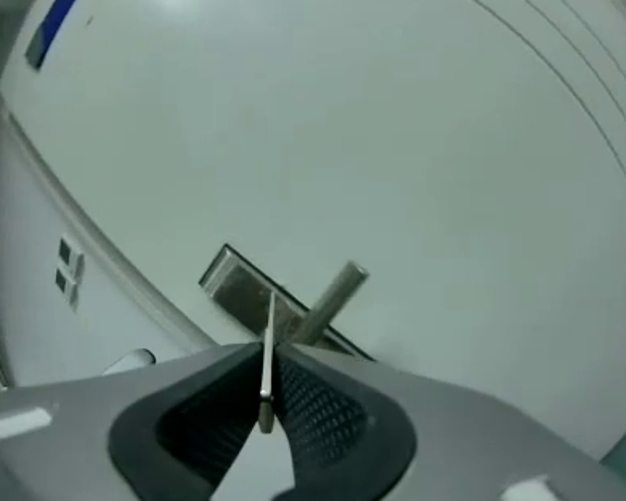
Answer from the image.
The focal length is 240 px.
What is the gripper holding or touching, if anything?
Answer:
A thin, light-coloured metal piece is between its fingers, but it's not clear whether they are gripping it.
Tell me how far into the scene the lock plate at 231,281 sits, measured from the camera. Write numbers in words.
Answer:
Twenty-eight centimetres.
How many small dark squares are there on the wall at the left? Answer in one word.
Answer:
Two
Taking depth into account, what's the distance between pixel 321,58 and the lock plate at 231,281? Write numbers in words.
Answer:
Twenty-eight centimetres.
Camera-to-pixel 69,212 range? Write numbers in words.
Answer:
Thirty-five centimetres.
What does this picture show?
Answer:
A gripper with dark, textured fingers is in front of a large pale door-like surface with a metal plate and a bar-shaped handle.
